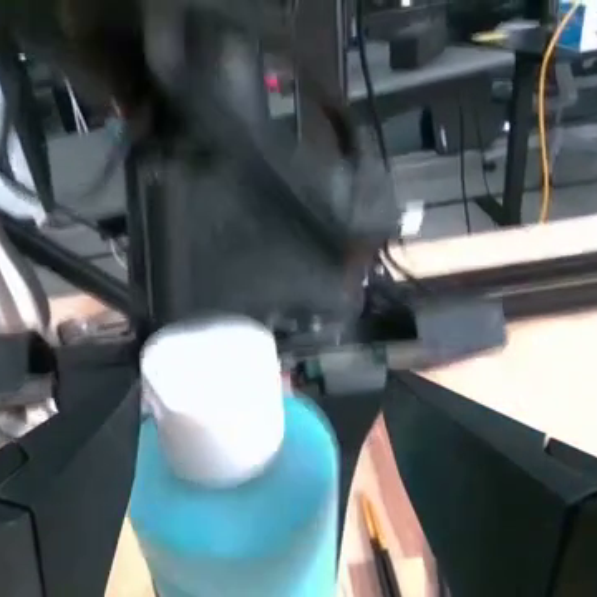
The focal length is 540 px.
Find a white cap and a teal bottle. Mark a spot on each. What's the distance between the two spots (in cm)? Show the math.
White cap: pixel (208, 359), depth: about 10.6 cm
Teal bottle: pixel (234, 499), depth: about 10.5 cm
Gap in the image plane: about 2.8 cm
Depth gap = 10.6 - 10.5 = 0.1 cm
Straight-line distance = sqrt(gap in the image plane^2 + depth gap^2) = sqrt(2.8^2 + 0.1^2) = 2.8 cm
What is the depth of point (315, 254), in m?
0.12
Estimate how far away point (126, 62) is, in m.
0.14
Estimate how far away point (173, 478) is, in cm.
10.9
